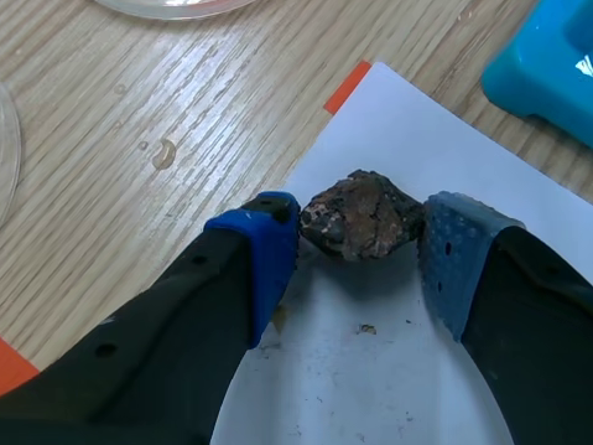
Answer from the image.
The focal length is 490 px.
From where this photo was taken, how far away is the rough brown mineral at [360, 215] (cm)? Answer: about 12.1 centimetres
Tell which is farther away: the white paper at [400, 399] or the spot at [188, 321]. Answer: the white paper at [400, 399]
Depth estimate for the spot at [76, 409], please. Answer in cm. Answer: about 6.4 centimetres
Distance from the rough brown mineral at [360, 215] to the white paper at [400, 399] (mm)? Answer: about 44 millimetres
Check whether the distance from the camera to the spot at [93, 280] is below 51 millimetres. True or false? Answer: false
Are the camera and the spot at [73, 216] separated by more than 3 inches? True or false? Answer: true
